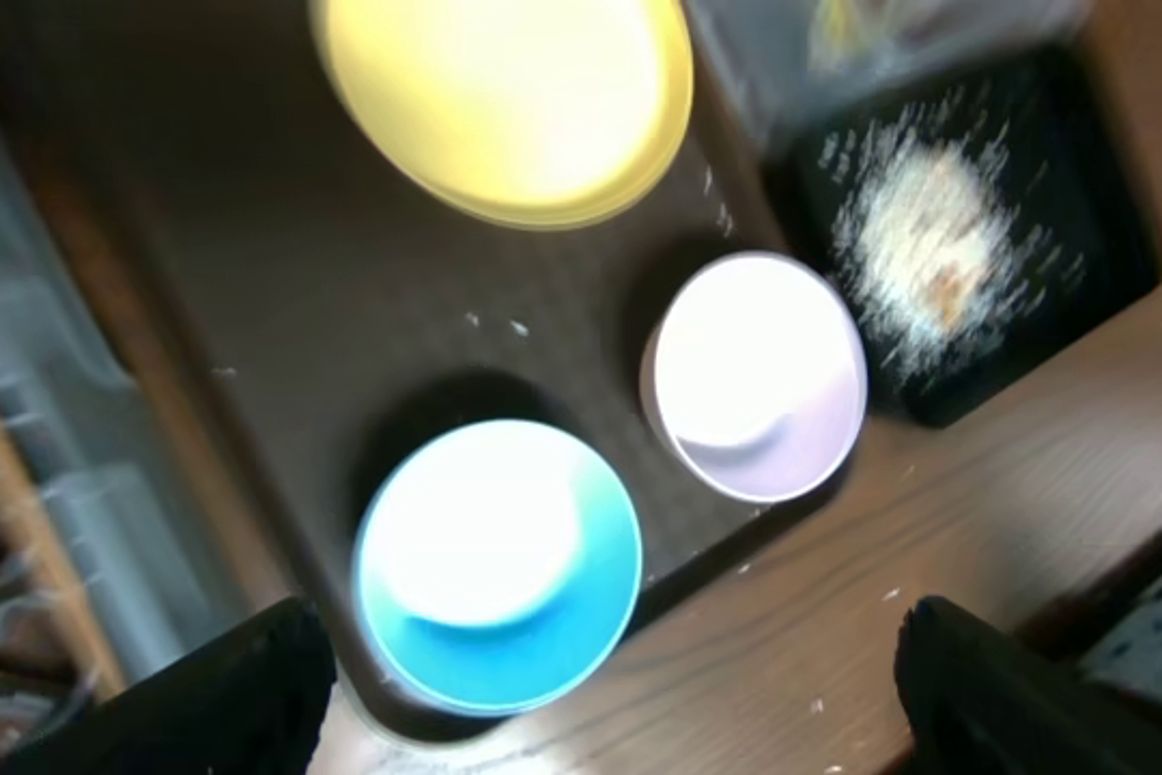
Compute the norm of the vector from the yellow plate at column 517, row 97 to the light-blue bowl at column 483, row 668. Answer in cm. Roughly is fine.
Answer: Measured in 3D, the distance from the yellow plate at column 517, row 97 to the light-blue bowl at column 483, row 668 is 28 cm.
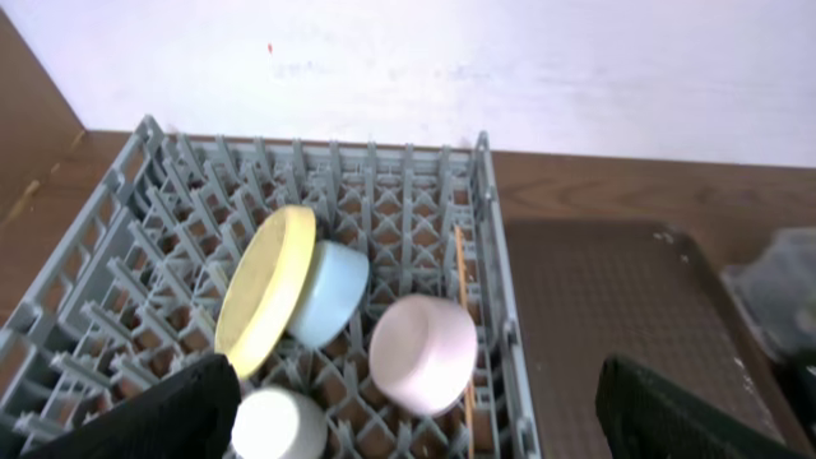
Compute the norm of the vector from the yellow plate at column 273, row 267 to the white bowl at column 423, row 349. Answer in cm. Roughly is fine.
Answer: Measured in 3D, the distance from the yellow plate at column 273, row 267 to the white bowl at column 423, row 349 is 16 cm.
